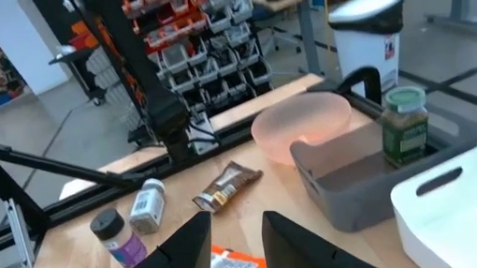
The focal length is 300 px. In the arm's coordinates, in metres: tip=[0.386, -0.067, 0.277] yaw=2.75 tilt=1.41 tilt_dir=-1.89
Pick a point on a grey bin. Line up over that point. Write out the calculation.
Grey bin: pixel (349, 176)
Going straight down, the gripper lands: below the image
Error right in the image ≈ 0.130 m
Error up in the image ≈ 0.314 m
Image right, in the arm's axes = (cos(yaw), sin(yaw)) = (cos(2.75), sin(2.75)) = (-0.924, 0.382)
Image up, in the arm's axes = (-sin(yaw), cos(yaw)) = (-0.382, -0.924)
Move = error right × image right + error up × image up = 0.130 × (-0.924, 0.382) + 0.314 × (-0.382, -0.924) = (-0.240, -0.240) m
New position = tip + move = (0.386, -0.067) + (-0.240, -0.240) = (0.146, -0.307) m
Distance to move = √((-0.240)² + (-0.240)²) = 0.339 m
Lined up before moving (within 0.02 m)? 0.339 ≥ 0.02, so no
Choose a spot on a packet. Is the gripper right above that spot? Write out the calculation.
Packet: pixel (237, 176)
Going straight down, the gripper lands: below the image
Error right in the image ≈ -0.041 m
Error up in the image ≈ 0.385 m
Image right, in the arm's axes = (cos(yaw), sin(yaw)) = (cos(2.75), sin(2.75)) = (-0.924, 0.382)
Image up, in the arm's axes = (-sin(yaw), cos(yaw)) = (-0.382, -0.924)
Move = error right × image right + error up × image up = -0.041 × (-0.924, 0.382) + 0.385 × (-0.382, -0.924) = (-0.109, -0.371) m
New position = tip + move = (0.386, -0.067) + (-0.109, -0.371) = (0.277, -0.438) m
Distance to move = √((-0.109)² + (-0.371)²) = 0.387 m
Lined up (within 0.02 m)? 0.387 ≥ 0.02, so no
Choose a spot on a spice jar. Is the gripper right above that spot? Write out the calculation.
Spice jar: pixel (405, 117)
Going straight down, the gripper lands: below the image
Error right in the image ≈ 0.205 m
Error up in the image ≈ 0.290 m
Image right, in the arm's axes = (cos(yaw), sin(yaw)) = (cos(2.75), sin(2.75)) = (-0.924, 0.382)
Image up, in the arm's axes = (-sin(yaw), cos(yaw)) = (-0.382, -0.924)
Move = error right × image right + error up × image up = 0.205 × (-0.924, 0.382) + 0.290 × (-0.382, -0.924) = (-0.300, -0.190) m
New position = tip + move = (0.386, -0.067) + (-0.300, -0.190) = (0.086, -0.257) m
Distance to move = √((-0.300)² + (-0.190)²) = 0.355 m
Lined up (within 0.02 m)? 0.355 ≥ 0.02, so no
